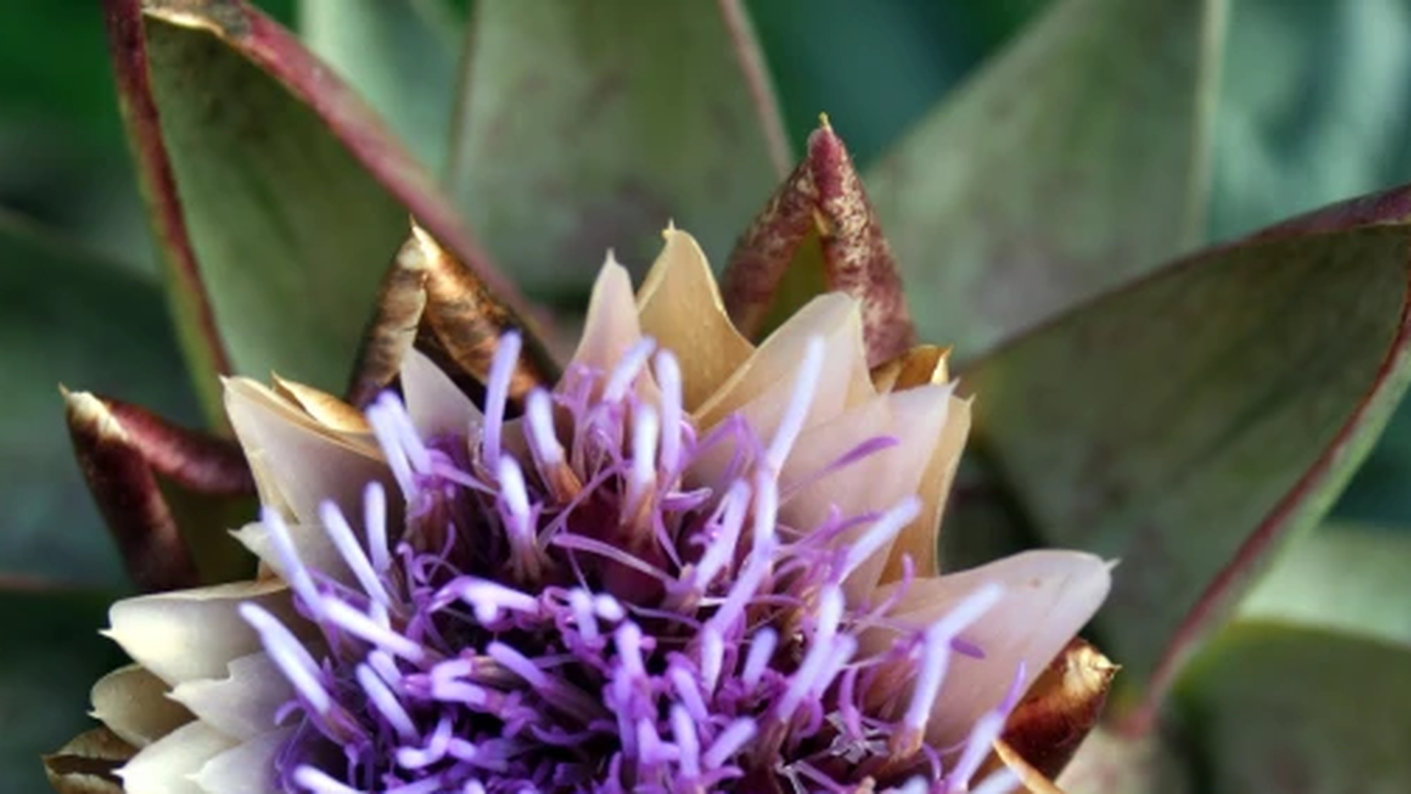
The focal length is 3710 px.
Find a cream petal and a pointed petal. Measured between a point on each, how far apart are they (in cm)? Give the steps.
Cream petal: pixel (1002, 629), depth ~ 21.5 cm
Pointed petal: pixel (1216, 408), depth ~ 23.6 cm
Gap in the image plane ~ 2.2 cm
Depth gap = 23.6 - 21.5 = 2.1 cm
Distance = sqrt(gap in the image plane**2 + depth gap**2) = sqrt(2.2**2 + 2.1**2) = 3.0 cm
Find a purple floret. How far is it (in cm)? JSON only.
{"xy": [626, 747], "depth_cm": 21.3}
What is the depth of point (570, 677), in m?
0.220
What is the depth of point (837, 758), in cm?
21.6
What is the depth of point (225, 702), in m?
0.217
